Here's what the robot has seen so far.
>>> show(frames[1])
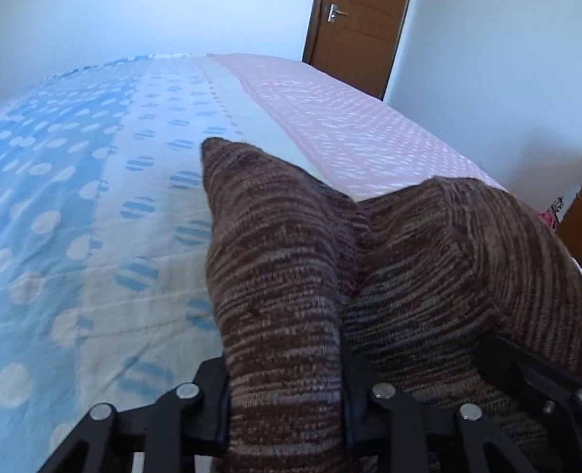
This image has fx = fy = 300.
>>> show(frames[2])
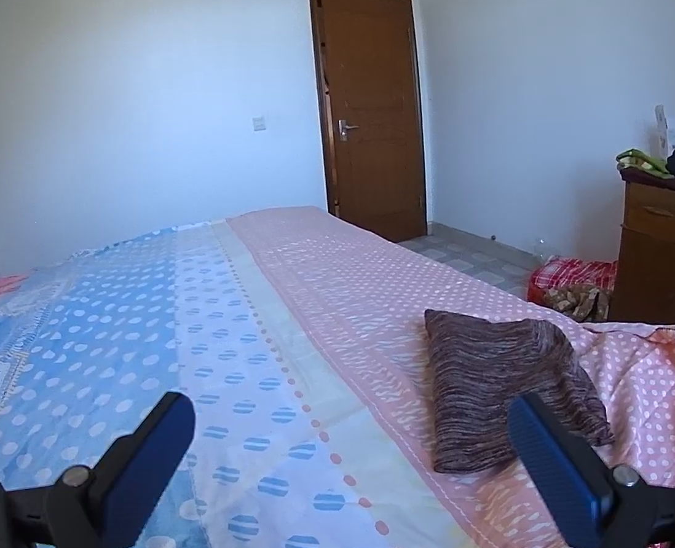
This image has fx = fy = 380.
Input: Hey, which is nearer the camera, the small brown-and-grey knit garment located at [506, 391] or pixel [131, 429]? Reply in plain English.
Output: The small brown-and-grey knit garment located at [506, 391], it seems.
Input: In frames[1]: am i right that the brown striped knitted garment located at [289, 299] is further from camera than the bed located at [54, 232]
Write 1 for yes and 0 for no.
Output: 0
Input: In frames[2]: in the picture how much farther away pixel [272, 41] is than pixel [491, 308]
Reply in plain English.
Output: That's about 158.7 centimetres.
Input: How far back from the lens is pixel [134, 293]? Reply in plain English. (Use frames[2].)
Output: Somewhere near 86.7 centimetres.
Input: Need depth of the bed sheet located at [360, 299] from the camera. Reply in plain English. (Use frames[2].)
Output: Depth: 72.3 centimetres.
